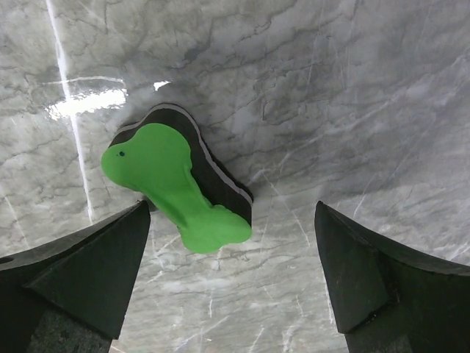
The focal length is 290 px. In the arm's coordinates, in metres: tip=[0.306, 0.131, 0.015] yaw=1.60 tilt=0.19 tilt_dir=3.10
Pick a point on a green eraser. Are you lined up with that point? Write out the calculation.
Green eraser: pixel (177, 187)
Where the gripper would land: (230, 210)
Offset right in the picture: about -0.021 m
Offset up in the picture: about 0.031 m
Picture right, in the arm's axes = (cos(yaw), sin(yaw)) = (cos(1.60), sin(1.60)) = (-0.029, 1.000)
Picture up, in the arm's axes = (-sin(yaw), cos(yaw)) = (-1.000, -0.029)
Move = offset right * picture right + offset up * picture up = -0.021 * (-0.029, 1.000) + 0.031 * (-1.000, -0.029) = (-0.030, -0.022) m
Goal = tip + move = (0.306, 0.131) + (-0.030, -0.022) = (0.276, 0.109) m
Distance to move = sqrt((-0.030)^2 + (-0.022)^2) = 0.037 m
Lined up (within 0.02 m)? 0.037 >= 0.02, so no
